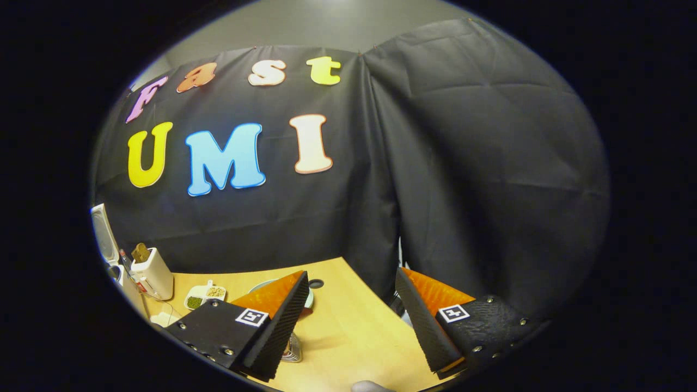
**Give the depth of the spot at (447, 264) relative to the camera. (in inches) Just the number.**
21.4

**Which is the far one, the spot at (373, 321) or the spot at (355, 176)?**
spot at (355, 176)

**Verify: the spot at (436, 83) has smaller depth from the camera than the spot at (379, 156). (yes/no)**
yes

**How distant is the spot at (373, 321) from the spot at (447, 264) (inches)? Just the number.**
15.6

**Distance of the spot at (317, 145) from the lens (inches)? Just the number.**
28.2

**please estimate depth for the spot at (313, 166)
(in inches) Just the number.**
28.2

